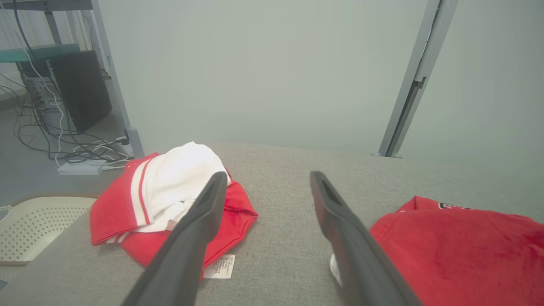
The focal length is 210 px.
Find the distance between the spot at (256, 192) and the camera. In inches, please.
12.4 in.
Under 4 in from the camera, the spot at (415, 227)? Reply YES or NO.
NO.
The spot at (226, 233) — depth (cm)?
23.5 cm.
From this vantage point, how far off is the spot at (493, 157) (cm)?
68.2 cm.
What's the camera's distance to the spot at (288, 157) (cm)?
41.6 cm.
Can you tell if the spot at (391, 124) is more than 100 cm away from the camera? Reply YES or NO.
NO.
